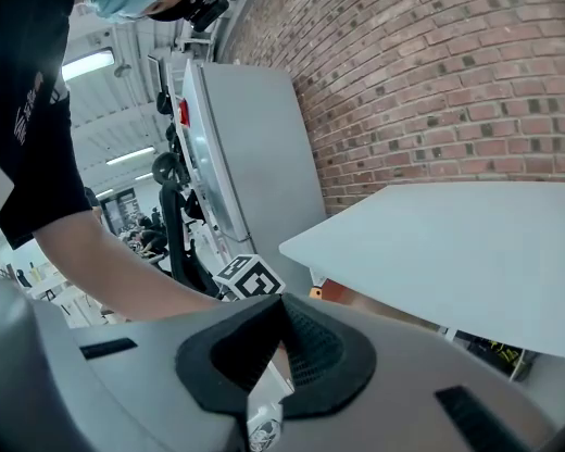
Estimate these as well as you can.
* **nearer to lens (pixel (187, 281) / pixel (422, 277)):** pixel (422, 277)
* **depth to pixel (279, 141):** 74.7 centimeters
* **dist pixel (422, 277) to pixel (279, 141):** 77.5 centimeters
